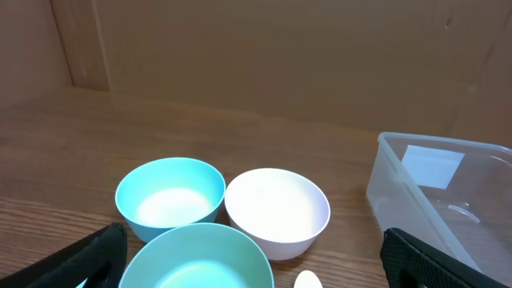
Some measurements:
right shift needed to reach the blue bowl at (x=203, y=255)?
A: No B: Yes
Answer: A
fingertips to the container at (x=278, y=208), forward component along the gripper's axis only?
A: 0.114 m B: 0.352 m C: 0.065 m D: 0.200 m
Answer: D
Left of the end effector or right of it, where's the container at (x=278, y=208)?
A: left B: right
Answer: B
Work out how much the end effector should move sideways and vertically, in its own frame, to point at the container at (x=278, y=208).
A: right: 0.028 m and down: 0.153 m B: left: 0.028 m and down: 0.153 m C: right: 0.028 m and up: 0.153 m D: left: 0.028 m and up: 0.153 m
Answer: A
